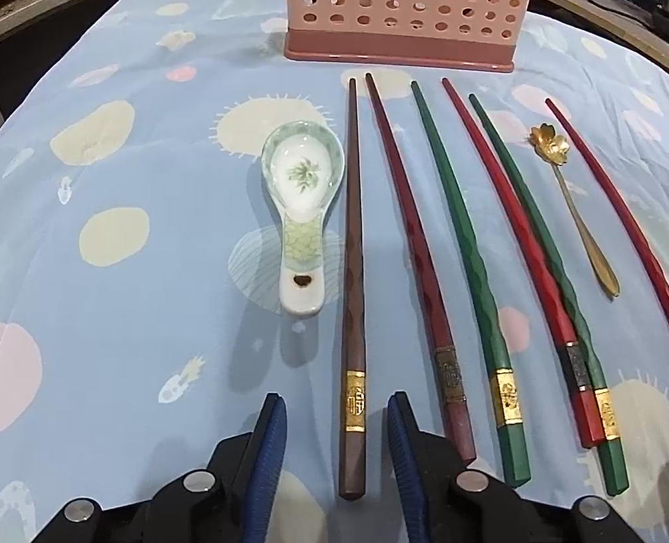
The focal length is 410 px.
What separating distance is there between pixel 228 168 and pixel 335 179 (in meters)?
0.053

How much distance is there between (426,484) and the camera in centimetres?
7.6

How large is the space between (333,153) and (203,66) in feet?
0.480

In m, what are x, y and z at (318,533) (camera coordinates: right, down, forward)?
(-0.004, 0.073, 0.098)

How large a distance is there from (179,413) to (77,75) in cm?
29.0

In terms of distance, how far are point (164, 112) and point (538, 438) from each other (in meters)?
0.248

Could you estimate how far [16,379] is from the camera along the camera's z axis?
0.381ft

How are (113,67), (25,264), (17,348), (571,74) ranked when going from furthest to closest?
(571,74), (113,67), (25,264), (17,348)

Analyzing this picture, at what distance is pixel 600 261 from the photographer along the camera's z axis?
165mm

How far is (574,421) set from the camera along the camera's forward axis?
122 mm

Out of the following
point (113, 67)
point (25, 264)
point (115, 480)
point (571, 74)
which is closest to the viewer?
point (115, 480)

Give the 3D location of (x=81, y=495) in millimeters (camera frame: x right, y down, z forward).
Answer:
(-79, 68, 96)

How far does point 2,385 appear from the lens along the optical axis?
113mm

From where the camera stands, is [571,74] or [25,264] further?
[571,74]

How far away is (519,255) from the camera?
0.166 m

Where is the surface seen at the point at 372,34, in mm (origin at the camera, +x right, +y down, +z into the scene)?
(27, -172, 261)

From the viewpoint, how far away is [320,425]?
120 millimetres

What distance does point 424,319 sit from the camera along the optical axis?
145mm

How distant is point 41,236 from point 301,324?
0.133 metres

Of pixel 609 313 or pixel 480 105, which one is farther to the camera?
pixel 480 105

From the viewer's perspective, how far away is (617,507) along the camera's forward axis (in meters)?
0.100

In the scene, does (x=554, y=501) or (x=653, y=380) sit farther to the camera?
(x=653, y=380)

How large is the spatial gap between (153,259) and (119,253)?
17mm
